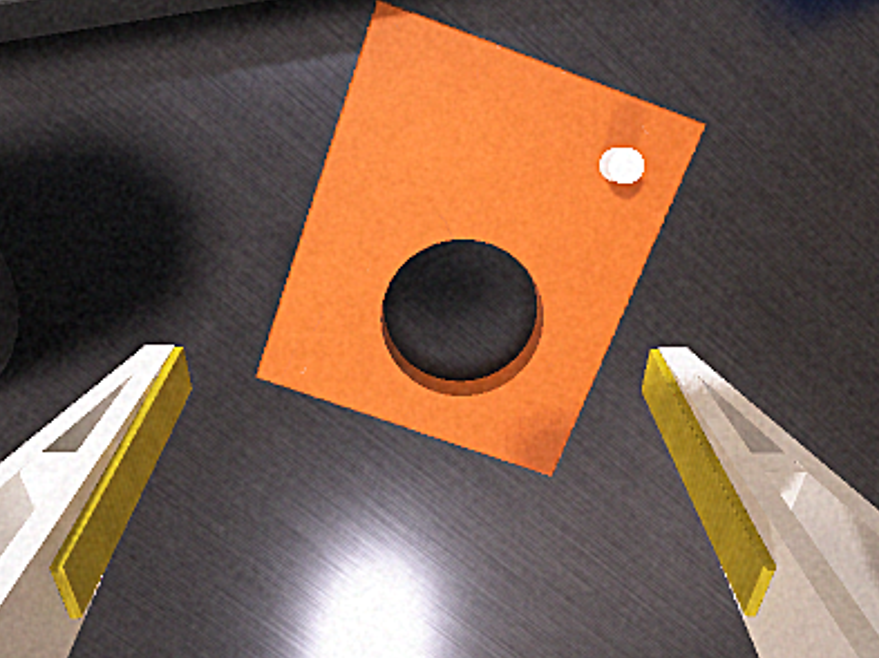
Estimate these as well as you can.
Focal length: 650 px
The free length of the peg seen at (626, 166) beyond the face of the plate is 0.8 cm.
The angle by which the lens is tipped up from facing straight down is 17 degrees.
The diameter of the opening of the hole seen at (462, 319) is 3.8 cm.
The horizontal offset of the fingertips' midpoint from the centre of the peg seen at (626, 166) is 5.3 cm.
